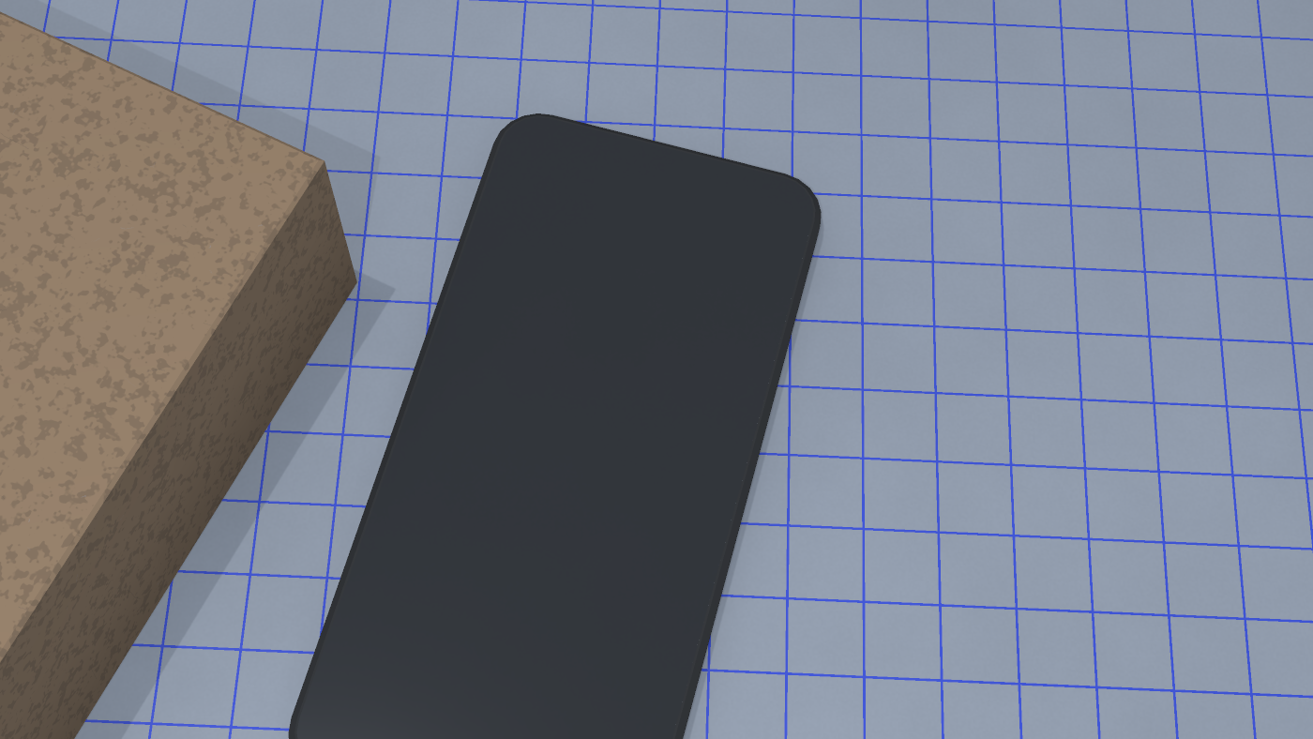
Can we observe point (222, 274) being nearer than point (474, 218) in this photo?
Yes

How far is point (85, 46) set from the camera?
0.455 meters

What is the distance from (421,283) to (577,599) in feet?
0.279

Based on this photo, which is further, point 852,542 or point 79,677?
point 852,542

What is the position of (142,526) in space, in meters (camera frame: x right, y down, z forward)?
(-0.101, 0.031, 0.374)

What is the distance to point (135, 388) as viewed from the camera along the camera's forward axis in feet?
1.179

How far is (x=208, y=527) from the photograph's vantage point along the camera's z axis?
0.409m

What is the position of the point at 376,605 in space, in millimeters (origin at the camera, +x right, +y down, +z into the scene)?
(-58, 49, 395)

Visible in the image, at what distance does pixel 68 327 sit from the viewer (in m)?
0.364

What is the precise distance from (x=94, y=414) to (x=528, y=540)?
94mm

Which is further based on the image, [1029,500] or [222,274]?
[1029,500]

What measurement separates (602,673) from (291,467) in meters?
0.083

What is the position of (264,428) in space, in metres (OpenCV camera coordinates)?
(-0.086, 0.013, 0.416)

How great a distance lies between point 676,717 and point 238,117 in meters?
0.177

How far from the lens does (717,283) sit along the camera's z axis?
1.398 ft

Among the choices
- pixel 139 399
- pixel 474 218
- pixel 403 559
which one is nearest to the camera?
pixel 139 399

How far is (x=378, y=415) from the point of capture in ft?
1.379

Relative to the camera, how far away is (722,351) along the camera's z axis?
16.53 inches

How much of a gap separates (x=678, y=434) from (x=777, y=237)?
5.3cm

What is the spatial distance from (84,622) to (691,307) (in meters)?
0.145

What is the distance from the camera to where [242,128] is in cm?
38.2

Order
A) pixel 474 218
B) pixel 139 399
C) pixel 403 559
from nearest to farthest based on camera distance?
pixel 139 399 → pixel 403 559 → pixel 474 218

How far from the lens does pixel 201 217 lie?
14.72 inches
